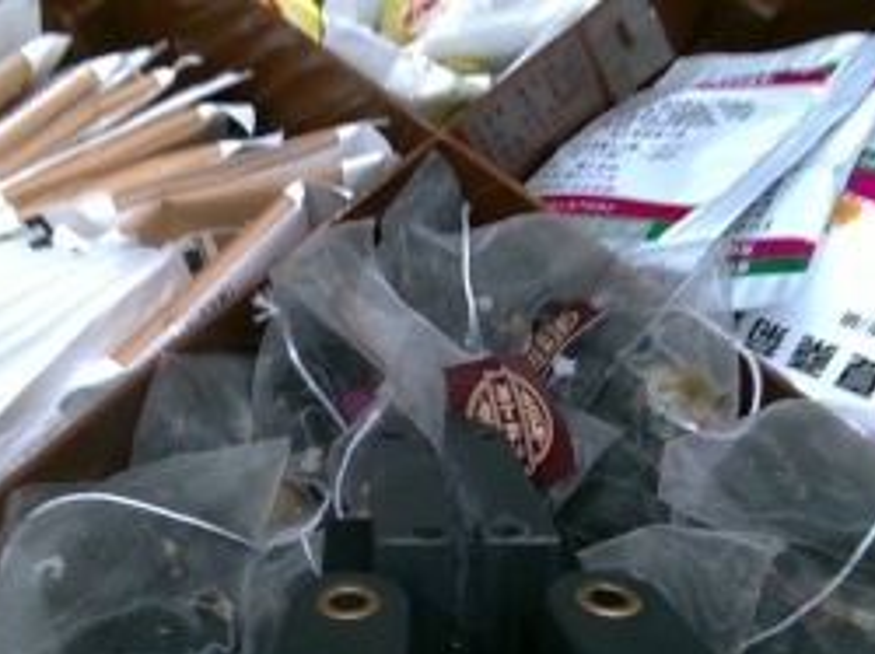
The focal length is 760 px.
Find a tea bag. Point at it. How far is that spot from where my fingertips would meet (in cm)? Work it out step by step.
Where the fingertips would meet: at (429, 463), depth: about 11.2 cm
Tea bag: at (110, 620), depth: about 11.1 cm
Ahead = object depth - fingertip depth = 11.1 - 11.2 = -0.1 cm
Right of the fingertips: about -4.7 cm
Down from the fingertips: about 2.3 cm
Straight-line distance = sqrt(ahead^2 + right^2 + down^2) = sqrt((-0.1)^2 + (-4.7)^2 + 2.3^2) = 5.2 cm
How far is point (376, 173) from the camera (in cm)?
14.2
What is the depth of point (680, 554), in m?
0.11
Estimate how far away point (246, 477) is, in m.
0.12
